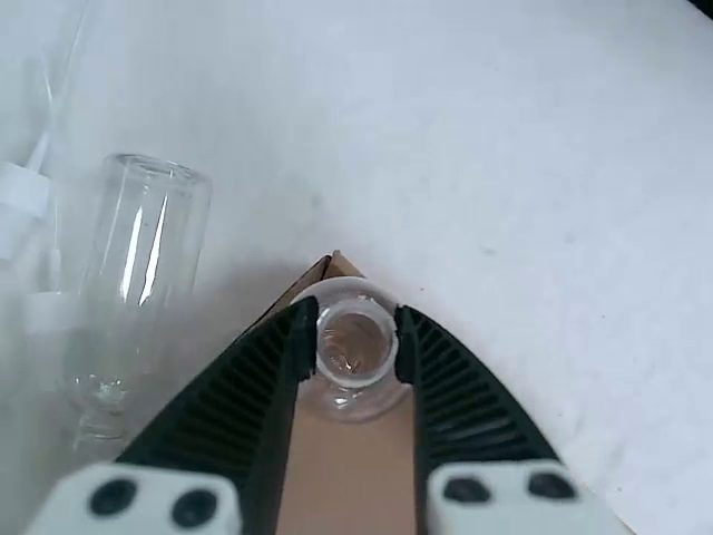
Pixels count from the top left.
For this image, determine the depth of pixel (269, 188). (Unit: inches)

10 in

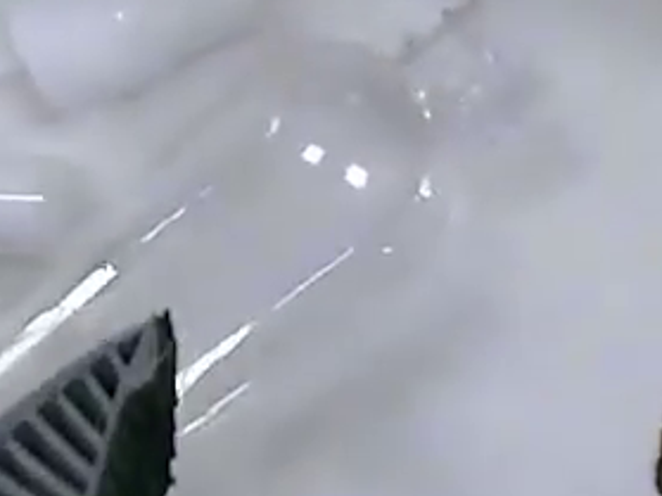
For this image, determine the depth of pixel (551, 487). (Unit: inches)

8 in

